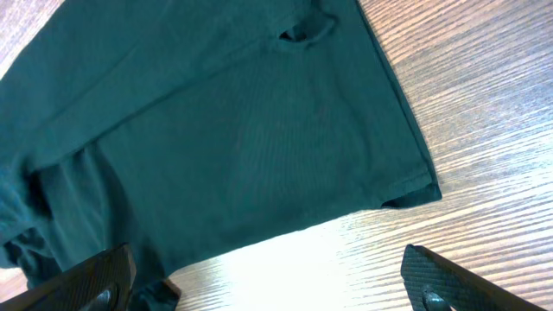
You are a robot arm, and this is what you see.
Moving straight along its axis, the tool tip reaches the level of the T-shirt @ (x=208, y=126) after 17.2 centimeters.
To center on the T-shirt @ (x=208, y=126), the arm must translate left.
